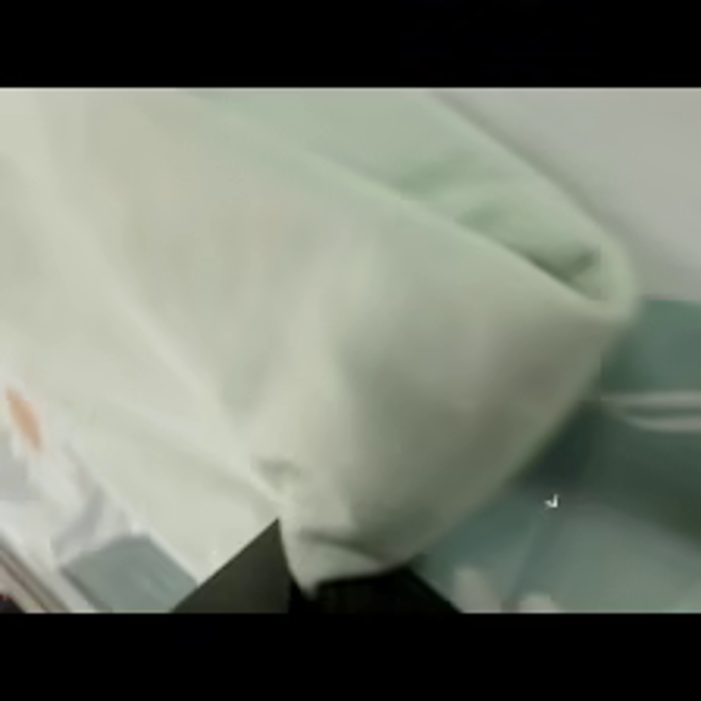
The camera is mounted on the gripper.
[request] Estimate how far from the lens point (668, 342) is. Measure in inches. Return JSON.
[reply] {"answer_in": 4.6}
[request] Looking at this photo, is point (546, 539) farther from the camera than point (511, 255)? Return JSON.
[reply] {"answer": true}
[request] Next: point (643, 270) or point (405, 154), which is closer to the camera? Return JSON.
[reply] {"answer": "point (643, 270)"}
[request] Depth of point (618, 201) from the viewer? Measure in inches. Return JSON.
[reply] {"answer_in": 4.4}
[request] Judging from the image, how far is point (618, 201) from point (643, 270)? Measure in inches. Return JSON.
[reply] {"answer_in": 0.5}
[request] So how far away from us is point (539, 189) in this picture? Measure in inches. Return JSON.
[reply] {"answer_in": 4.8}
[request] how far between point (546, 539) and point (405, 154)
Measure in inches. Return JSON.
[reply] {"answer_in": 3.4}
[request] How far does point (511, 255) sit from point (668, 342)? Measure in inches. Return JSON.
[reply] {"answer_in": 1.2}
